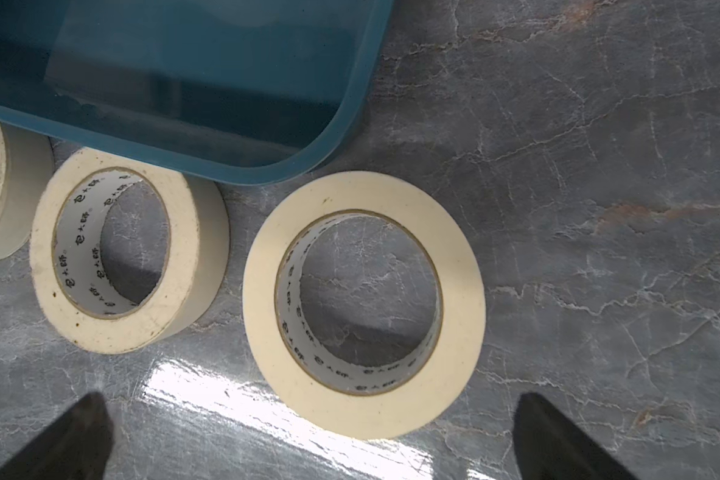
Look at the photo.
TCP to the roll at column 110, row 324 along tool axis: 4.3 in
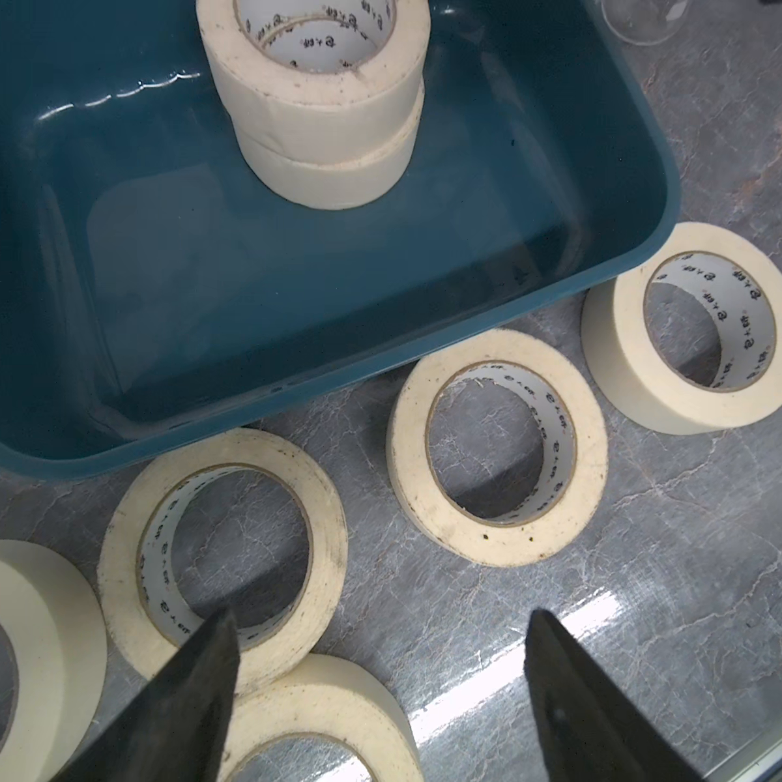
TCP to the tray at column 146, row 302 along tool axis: 7.3 in
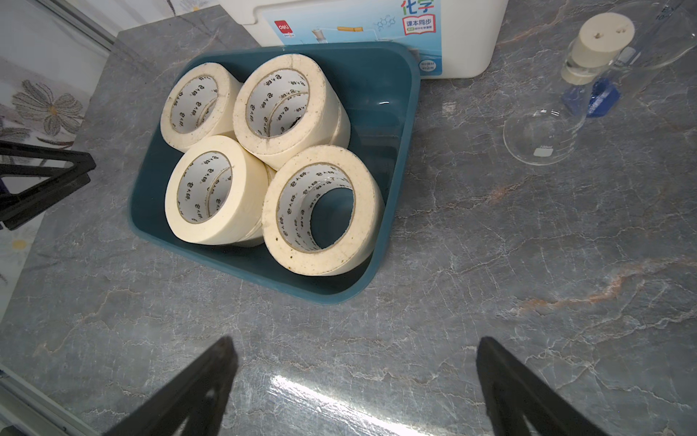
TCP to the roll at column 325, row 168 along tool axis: 6.7 in
